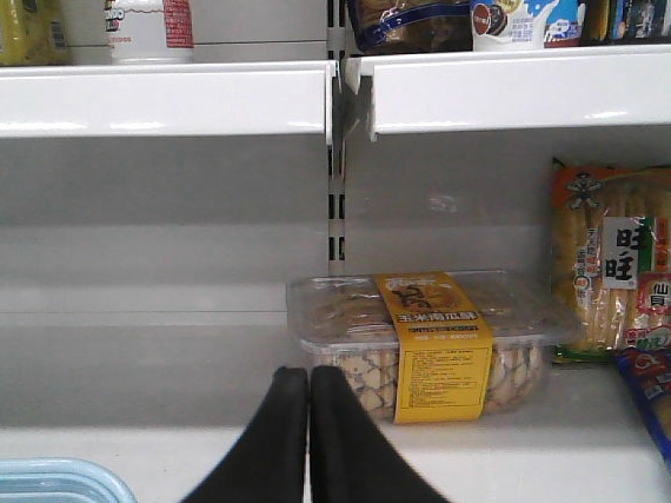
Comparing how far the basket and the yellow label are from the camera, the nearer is the basket.
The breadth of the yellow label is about 72 mm.
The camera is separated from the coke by 344 mm.
